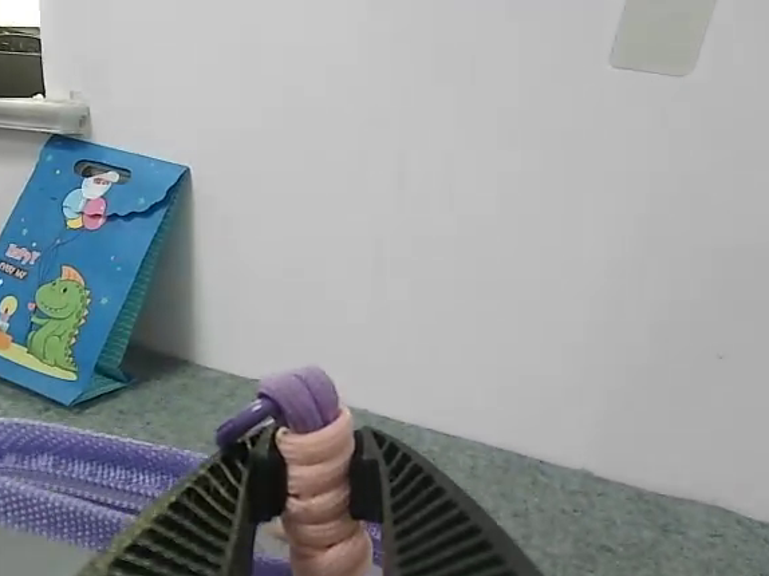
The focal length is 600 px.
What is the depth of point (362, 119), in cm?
53.6
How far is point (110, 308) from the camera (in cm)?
59.6
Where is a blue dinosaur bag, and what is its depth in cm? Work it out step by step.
Pixel: (50, 311)
Edges: (26, 388), (125, 153)
Size in the image = √((125 - 26)² + (388 - 153)²) = 255 px
True size ≈ 26.1 cm
Depth = focal length × true size / size in the image = 600 × 26.1 / 255 = 61.4 cm
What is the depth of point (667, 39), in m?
0.429
